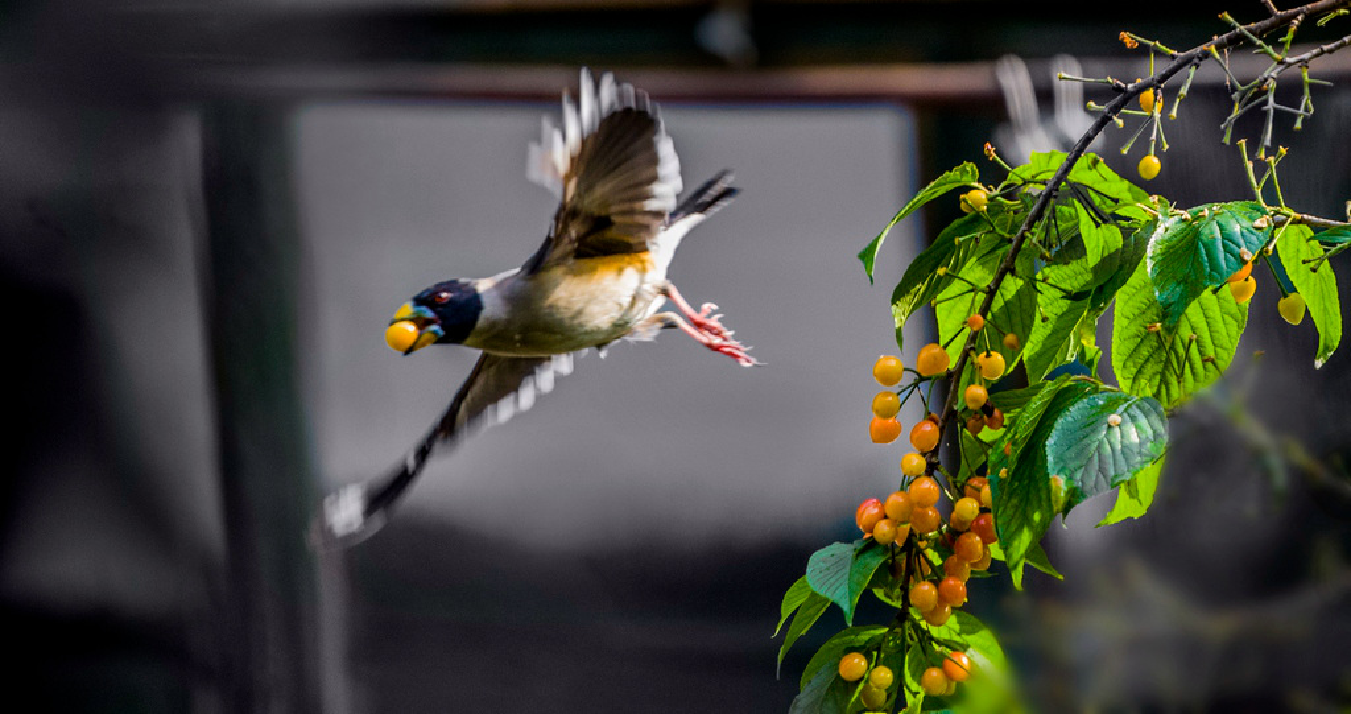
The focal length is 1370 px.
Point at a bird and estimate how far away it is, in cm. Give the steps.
Location: (558, 283)
Opposite edges: (339, 543), (672, 141)
Size in pixels = √((672 - 339)² + (543 - 141)²) = 522 px
Actual size ≈ 26.4 cm
Distance = focal length · actual size / size in pixels = 1370 · 26.4 / 522 = 69.3 cm
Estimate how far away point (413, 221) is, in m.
1.04
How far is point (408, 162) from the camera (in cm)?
104.6
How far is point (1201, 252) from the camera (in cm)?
46.6
